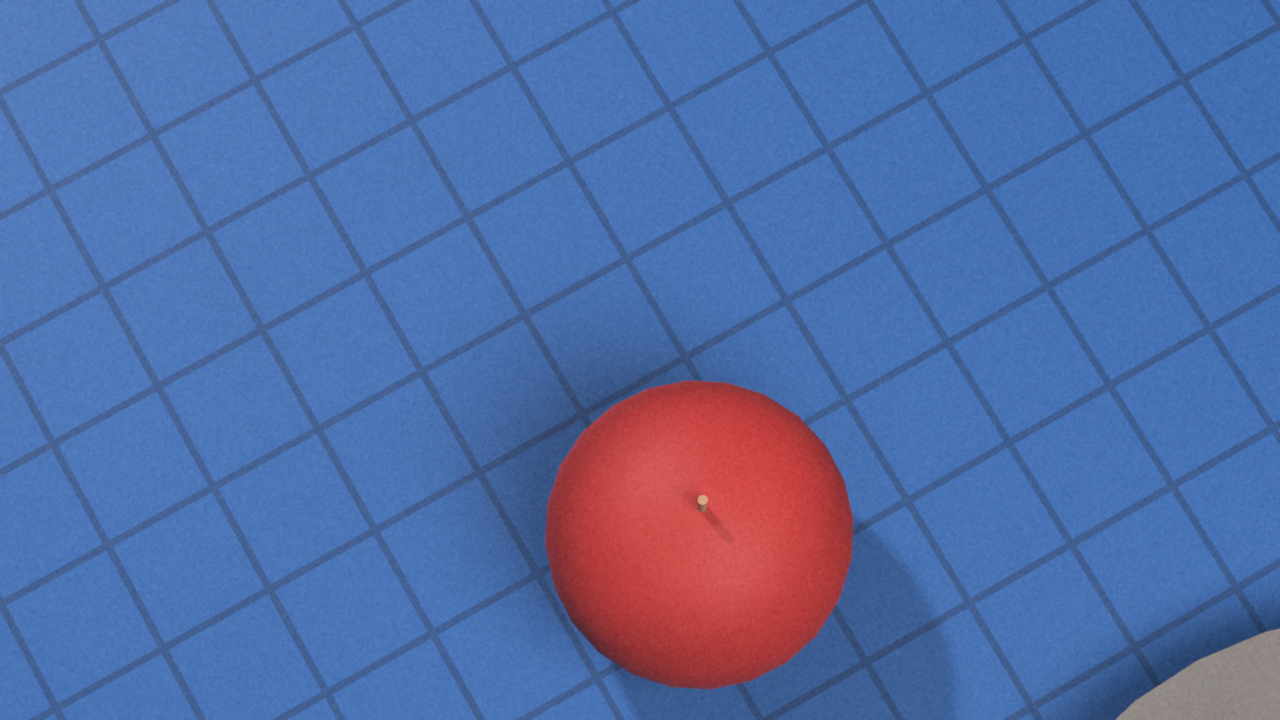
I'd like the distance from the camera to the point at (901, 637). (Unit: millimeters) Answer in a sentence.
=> The estimated depth of the point at (901, 637) from the camera is 840 mm.
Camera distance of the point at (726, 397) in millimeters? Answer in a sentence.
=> Seen from the camera, the point at (726, 397) lies at a depth of 792 mm.
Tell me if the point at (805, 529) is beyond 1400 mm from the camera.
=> no
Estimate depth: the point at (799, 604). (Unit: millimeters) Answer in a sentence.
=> The point at (799, 604) sits 781 mm from the camera.
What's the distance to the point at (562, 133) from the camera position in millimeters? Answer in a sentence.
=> The camera sees the point at (562, 133) at a depth of 874 mm.
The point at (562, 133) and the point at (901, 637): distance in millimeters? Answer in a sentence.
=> The Euclidean distance from the point at (562, 133) to the point at (901, 637) measures 174 mm.
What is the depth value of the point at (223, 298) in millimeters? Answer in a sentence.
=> Seen from the camera, the point at (223, 298) lies at a depth of 863 mm.
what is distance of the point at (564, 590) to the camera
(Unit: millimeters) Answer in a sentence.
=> The range from the camera to the point at (564, 590) is 795 mm.
